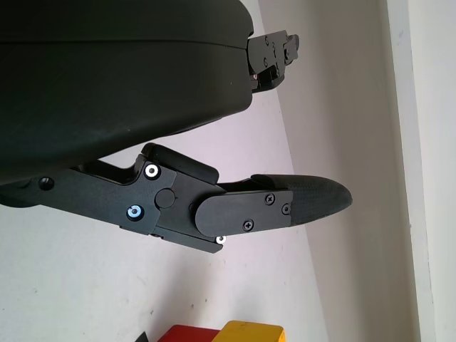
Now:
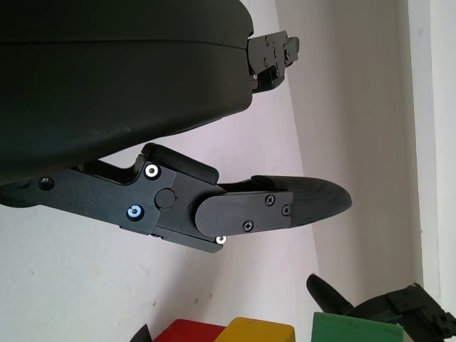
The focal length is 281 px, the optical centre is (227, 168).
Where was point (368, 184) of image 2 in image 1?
[357, 183]
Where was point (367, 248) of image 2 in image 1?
[359, 245]
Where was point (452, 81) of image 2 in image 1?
[431, 82]
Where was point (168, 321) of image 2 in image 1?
[165, 328]
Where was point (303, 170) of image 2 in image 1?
[295, 172]
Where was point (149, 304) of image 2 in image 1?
[147, 313]
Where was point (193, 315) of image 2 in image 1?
[189, 321]
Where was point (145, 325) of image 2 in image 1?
[144, 333]
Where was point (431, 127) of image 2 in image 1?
[414, 127]
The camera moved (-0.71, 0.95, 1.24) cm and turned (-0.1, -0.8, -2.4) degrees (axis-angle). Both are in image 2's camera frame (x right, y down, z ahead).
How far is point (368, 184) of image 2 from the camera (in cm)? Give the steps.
Match in image 1: (357, 183)
Lens distortion: small
With the camera's turn undone = (357, 183) rotated by (0.1, 0.8, 2.4) degrees = (361, 188)
Shift in x = 361 - 368 = -7 px, too small to triangulate
Estimated depth ≈ 51.3 cm
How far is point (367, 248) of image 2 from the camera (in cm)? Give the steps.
Match in image 1: (359, 245)
Lens distortion: small
With the camera's turn undone = (359, 245) rotated by (0.1, 0.8, 2.4) degrees = (360, 251)
Shift in x = 360 - 367 = -7 px, too small to triangulate
Estimated depth ≈ 56.6 cm
